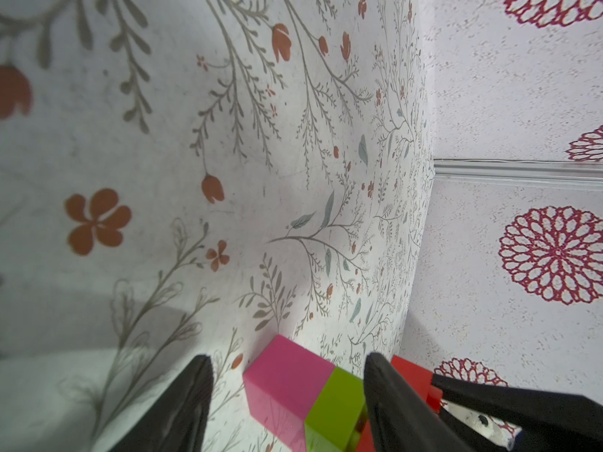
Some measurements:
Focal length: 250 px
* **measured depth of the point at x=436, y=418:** 0.066 m
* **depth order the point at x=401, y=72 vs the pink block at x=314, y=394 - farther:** the point at x=401, y=72
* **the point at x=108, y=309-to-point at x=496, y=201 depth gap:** 0.597 m
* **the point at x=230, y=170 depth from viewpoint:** 0.101 m
